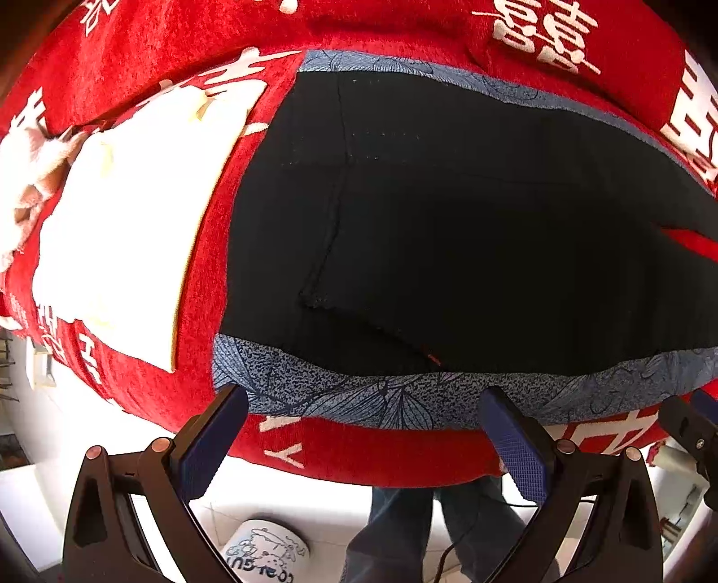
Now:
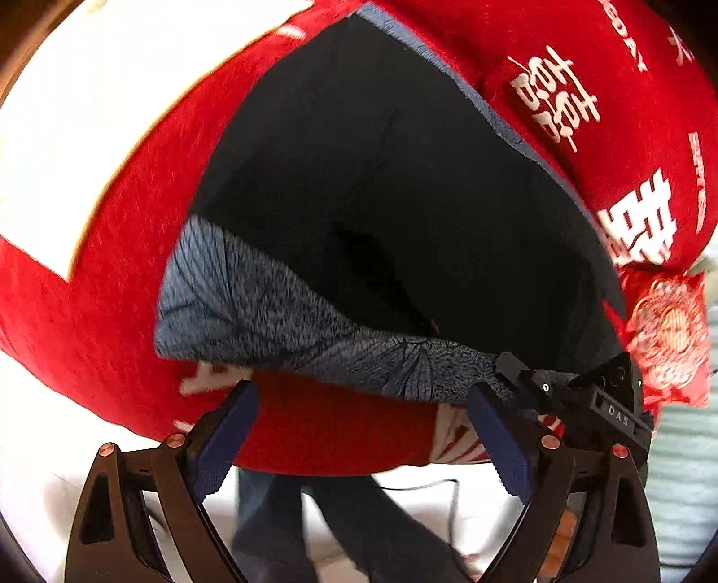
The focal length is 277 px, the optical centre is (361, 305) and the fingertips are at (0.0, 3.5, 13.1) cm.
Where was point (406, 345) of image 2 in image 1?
[386, 391]
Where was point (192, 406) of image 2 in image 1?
[269, 440]
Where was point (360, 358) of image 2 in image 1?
[341, 406]
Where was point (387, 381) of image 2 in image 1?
[382, 417]
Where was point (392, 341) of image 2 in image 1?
[372, 389]
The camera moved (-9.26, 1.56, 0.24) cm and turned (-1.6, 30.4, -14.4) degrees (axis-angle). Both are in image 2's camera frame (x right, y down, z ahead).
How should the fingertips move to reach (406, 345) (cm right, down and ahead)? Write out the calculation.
Match in image 1: (386, 391)
Lens distortion: small
Corrected for the turn = (386, 391) rotated by (1.6, -30.4, 14.4) degrees = (207, 376)
Parallax in x = 207 - 406 = -199 px
Pixels from centre = 207 - 361 = -154 px
Depth = (focal length · move right - pixels from centre · move ahead) / parallax = (277 · (-9.26) - (-154) · 0.24) / (-199) = (-2565.02 - (-36.96)) / (-199) = -2528.06 / (-199) = 12.7 cm
Right of the camera = (x - centre x) · depth / focal length = (406 - 361) · 12.7 / 277 = 2.1 cm
Down from the camera = (y - centre y) · depth / focal length = (345 - 305) · 12.7 / 277 = 1.8 cm
From the fingertips = (right, down, depth) - fingertips = (2.1, 1.8, 12.7) - (0.0, 3.5, 13.1) = (2.1, -1.7, -0.4) cm
If I closed now, would that point be between the fingertips? maybe
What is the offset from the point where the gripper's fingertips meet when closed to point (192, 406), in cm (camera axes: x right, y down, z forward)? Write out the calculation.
Match in image 1: (269, 440)
Lens distortion: significant, but it mostly cancels in the depth
Corrected for the turn = (269, 440) rotated by (1.6, -30.4, 14.4) degrees = (-4, 430)
Parallax in x = -4 - 192 = -196 px
Pixels from centre = -4 - 361 = -365 px
Depth = (focal length · move right - pixels from centre · move ahead) / parallax = (277 · (-9.26) - (-365) · 0.24) / (-196) = (-2565.02 - (-87.6)) / (-196) = -2477.42 / (-196) = 12.6 cm
Right of the camera ≈ -9.4 cm
Down from the camera ≈ 5.7 cm
From the fingertips = (right, down, depth) - fingertips = (-9.4, 5.7, 12.6) - (0.0, 3.5, 13.1) = (-9.4, 2.2, -0.5) cm
If I closed now, would that point be between the fingertips? no
